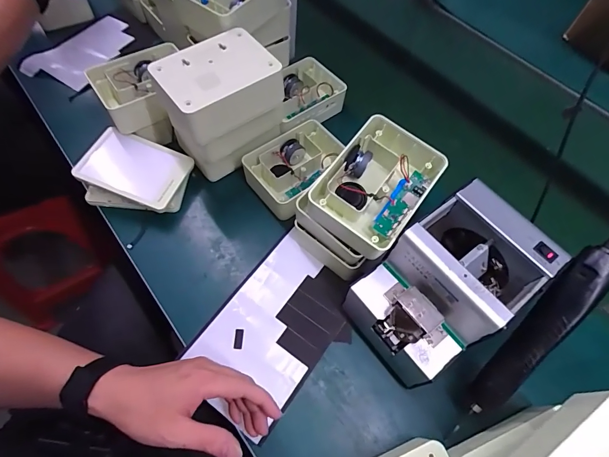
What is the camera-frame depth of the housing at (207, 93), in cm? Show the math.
Edge pixels: (170, 117), (278, 60)
True size across the view ≈ 15.7 cm
Size in pixels = √((278 - 170)² + (117 - 60)²) = 122 px
Focal length ≈ 360 px
Depth = focal length × true size / size in pixels = 360 × 15.7 / 122 = 46.3 cm
